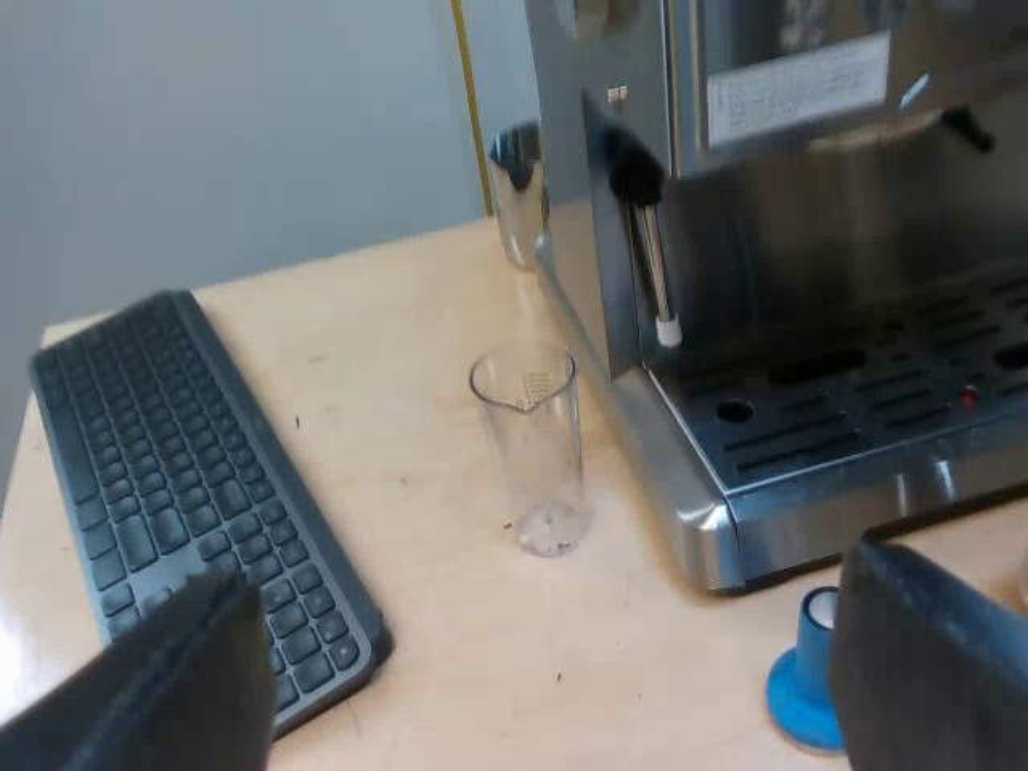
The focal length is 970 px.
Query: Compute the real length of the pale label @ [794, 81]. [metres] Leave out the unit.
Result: 0.069
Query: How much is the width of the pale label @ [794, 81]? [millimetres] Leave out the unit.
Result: 26
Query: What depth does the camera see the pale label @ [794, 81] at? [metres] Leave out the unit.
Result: 0.348
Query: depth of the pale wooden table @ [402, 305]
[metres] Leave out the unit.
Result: 0.745
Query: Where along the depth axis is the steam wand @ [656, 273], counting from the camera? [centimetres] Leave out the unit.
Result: 50.5
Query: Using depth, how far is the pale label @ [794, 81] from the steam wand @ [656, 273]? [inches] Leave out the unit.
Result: 6.6
